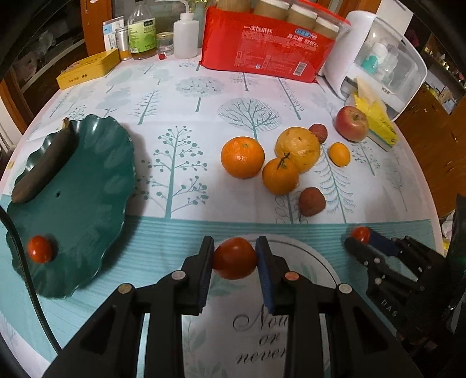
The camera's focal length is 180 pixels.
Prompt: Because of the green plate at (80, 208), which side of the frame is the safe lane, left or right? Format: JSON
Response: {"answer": "right"}

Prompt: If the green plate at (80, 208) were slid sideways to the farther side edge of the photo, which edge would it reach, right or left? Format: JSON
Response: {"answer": "right"}

